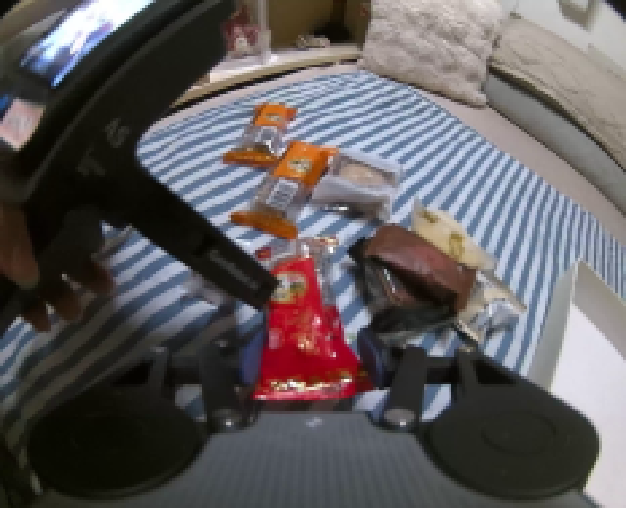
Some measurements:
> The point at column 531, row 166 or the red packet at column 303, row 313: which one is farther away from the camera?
point at column 531, row 166
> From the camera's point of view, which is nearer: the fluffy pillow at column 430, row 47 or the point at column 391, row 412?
point at column 391, row 412
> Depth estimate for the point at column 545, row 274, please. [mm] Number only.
262
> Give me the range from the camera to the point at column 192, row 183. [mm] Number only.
262
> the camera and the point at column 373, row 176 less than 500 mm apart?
Yes.
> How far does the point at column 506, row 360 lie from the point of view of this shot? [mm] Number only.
195
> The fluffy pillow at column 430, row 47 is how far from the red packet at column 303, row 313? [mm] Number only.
692
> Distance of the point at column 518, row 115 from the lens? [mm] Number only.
579
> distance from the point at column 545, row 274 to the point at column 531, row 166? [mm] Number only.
331
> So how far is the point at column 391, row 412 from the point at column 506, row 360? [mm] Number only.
206
